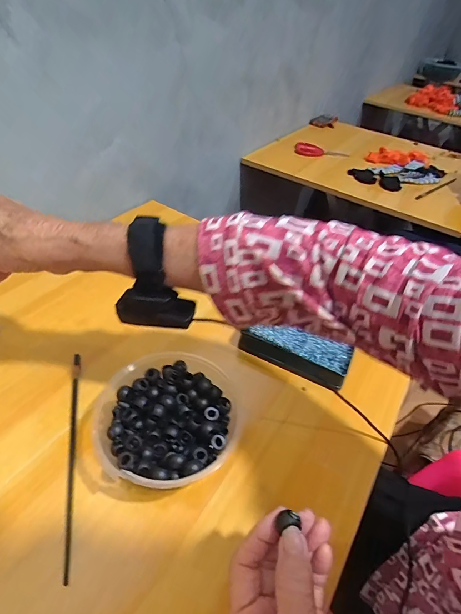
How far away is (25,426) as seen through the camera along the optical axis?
0.374 meters

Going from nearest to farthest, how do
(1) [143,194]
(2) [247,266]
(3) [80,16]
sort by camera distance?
(2) [247,266] < (3) [80,16] < (1) [143,194]

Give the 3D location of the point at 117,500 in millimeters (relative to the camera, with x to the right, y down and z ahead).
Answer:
(-108, 186, 331)

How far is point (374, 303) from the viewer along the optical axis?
0.236m

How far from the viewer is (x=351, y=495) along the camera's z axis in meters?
0.351

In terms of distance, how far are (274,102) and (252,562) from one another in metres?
1.193

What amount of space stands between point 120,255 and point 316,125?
1.254m

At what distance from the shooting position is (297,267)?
263 millimetres

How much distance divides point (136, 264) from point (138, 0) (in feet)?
1.704

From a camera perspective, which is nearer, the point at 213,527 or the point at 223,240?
the point at 223,240

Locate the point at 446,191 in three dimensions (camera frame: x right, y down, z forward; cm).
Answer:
(59.2, -31.6, 94.7)

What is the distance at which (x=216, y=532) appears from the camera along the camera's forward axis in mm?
320

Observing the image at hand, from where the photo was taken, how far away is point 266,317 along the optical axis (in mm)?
301

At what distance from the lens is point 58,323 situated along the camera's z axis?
51.9cm

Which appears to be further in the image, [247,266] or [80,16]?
[80,16]

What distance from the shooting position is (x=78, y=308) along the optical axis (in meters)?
0.525

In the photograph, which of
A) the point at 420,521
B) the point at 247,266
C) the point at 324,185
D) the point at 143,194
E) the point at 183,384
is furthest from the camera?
the point at 324,185

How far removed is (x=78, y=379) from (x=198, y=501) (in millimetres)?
201

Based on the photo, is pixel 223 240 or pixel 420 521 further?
pixel 420 521

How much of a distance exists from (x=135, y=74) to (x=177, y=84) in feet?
0.335

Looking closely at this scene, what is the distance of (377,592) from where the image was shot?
366mm

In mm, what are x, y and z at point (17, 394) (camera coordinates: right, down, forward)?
(-248, 102, 401)

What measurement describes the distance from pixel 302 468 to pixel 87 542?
21.7 cm
